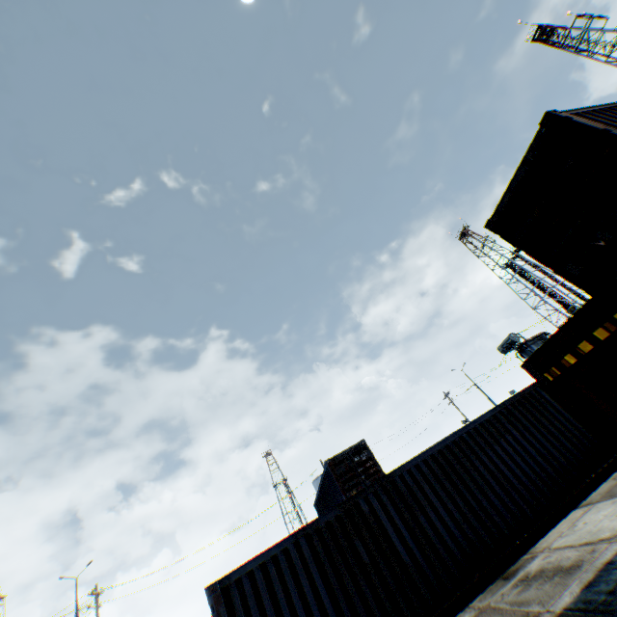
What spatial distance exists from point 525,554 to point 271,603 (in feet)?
20.2

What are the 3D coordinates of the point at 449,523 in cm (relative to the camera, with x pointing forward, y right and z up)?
(800, 366, -558)

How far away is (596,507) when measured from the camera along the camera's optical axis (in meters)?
7.40

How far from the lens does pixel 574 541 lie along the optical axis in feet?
21.3

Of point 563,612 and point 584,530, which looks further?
point 584,530

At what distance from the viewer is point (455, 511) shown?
26.9ft

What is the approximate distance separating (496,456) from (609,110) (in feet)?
29.7

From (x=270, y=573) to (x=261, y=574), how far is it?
0.20m

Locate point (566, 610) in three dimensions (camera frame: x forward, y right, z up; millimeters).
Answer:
(4527, 3785, -4435)

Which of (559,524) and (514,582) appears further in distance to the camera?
(559,524)

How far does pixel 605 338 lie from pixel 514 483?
586 cm

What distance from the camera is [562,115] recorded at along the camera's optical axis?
589 centimetres

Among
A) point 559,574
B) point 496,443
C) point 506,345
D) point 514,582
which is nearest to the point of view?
point 559,574

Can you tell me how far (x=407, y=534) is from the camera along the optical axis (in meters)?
7.80

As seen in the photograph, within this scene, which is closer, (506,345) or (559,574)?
(559,574)

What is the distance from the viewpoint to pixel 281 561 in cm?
734

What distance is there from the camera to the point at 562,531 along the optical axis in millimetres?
7355

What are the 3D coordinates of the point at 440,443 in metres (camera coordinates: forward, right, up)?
(9.34, 3.99, -4.10)

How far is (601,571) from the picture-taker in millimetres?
4887

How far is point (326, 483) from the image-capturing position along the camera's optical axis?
19.2 m

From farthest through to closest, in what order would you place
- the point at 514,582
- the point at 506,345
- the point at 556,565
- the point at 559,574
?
the point at 506,345 > the point at 514,582 > the point at 556,565 > the point at 559,574

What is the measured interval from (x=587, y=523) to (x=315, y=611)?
251 inches

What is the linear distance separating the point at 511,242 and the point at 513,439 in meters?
6.22
